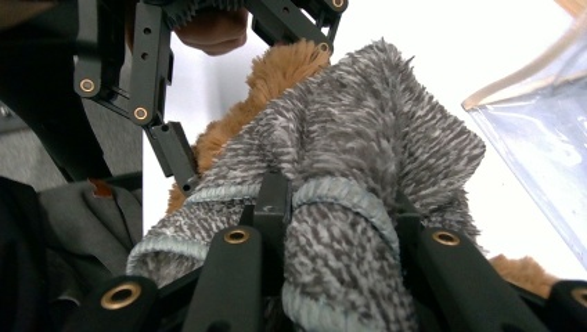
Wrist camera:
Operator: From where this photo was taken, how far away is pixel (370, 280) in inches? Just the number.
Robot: 2.4
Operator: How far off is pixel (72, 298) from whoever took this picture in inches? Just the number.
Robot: 10.2
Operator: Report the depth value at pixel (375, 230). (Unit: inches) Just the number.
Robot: 2.8
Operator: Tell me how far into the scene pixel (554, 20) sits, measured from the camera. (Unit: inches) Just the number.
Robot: 14.2
